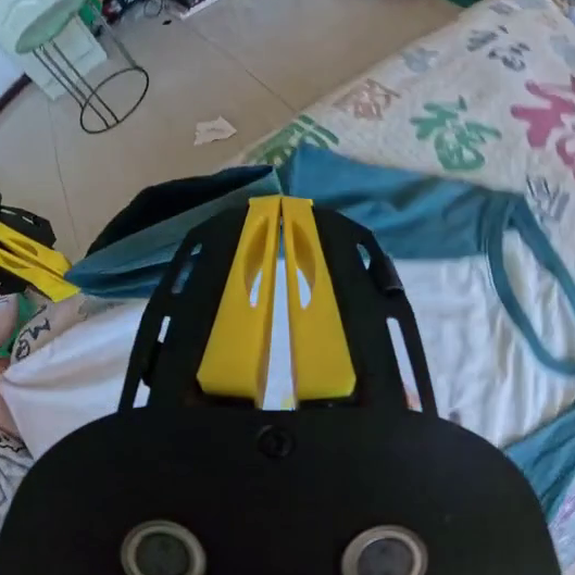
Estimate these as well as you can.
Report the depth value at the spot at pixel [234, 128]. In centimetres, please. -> 90.6
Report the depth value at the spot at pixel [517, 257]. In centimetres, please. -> 24.9
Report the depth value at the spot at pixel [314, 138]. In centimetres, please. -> 32.1
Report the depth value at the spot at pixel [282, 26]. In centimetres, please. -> 96.5
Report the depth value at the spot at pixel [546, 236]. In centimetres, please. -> 23.7
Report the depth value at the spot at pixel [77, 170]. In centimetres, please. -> 100.9
